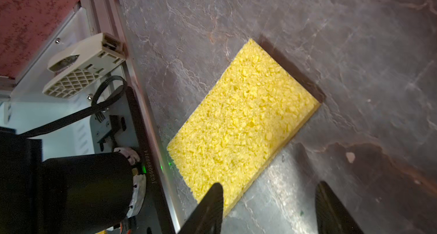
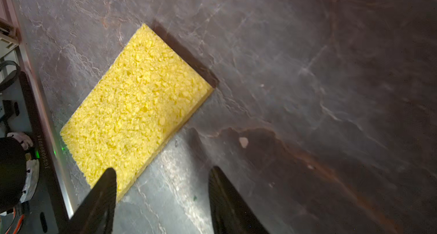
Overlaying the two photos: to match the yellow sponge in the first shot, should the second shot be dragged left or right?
right
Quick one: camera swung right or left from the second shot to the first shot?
left
